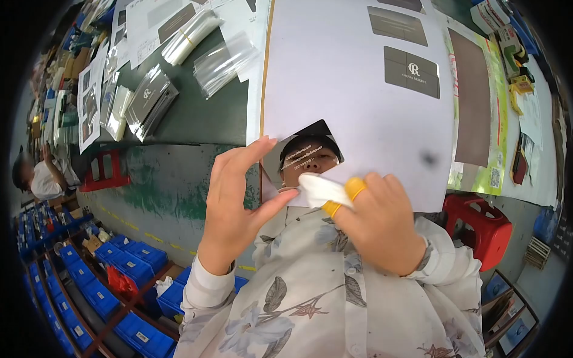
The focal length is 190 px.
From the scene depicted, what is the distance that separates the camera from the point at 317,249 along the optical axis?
0.988 ft

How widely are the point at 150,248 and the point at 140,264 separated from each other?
362 millimetres

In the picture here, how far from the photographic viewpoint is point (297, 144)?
0.435 metres

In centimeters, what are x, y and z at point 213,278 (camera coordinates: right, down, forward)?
(-9.8, 13.0, 20.8)

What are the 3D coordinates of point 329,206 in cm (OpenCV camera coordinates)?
(4.4, 2.9, 18.8)

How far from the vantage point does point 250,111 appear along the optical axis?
220 mm

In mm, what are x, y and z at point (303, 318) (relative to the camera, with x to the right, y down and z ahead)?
(17, 152, 160)

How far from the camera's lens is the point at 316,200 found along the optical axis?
0.194 meters

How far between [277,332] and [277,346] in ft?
0.054

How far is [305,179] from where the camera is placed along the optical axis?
0.669 ft

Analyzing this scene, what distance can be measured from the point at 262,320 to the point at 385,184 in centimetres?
19.8

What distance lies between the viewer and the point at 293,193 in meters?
0.210

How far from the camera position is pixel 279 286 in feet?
0.675

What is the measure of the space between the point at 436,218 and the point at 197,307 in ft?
3.957

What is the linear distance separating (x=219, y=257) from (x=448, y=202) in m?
1.180

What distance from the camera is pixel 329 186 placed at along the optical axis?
191 mm

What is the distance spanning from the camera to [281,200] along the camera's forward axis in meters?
0.205
